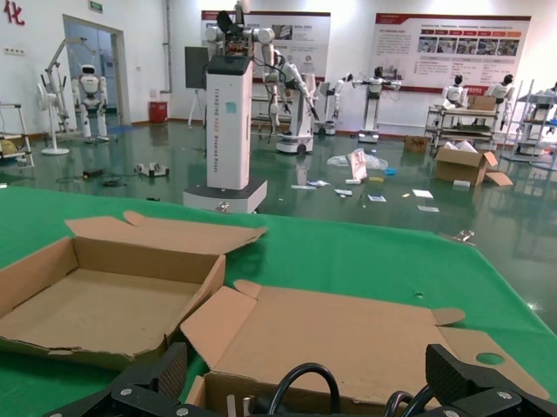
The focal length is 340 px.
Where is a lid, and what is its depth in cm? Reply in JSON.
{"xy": [183, 236], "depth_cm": 63.1}
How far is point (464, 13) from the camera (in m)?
5.867
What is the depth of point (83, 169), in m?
4.100
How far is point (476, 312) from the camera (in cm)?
48.2
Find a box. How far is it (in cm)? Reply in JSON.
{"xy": [101, 297], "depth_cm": 46.3}
